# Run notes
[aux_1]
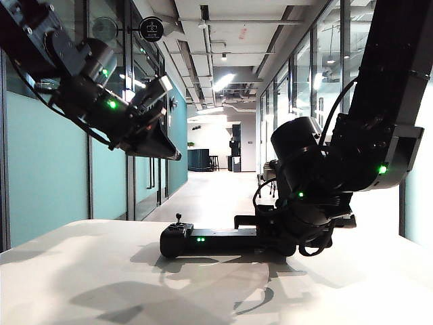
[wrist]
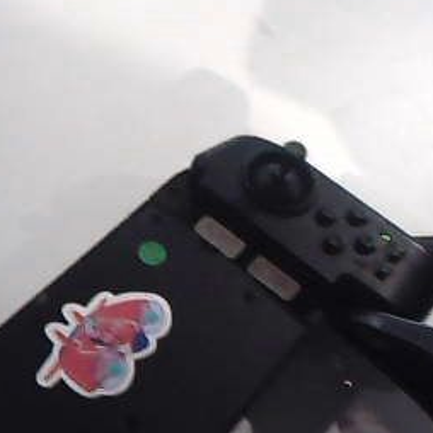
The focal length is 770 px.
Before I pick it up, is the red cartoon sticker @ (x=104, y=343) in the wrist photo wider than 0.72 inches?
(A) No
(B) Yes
(B) Yes

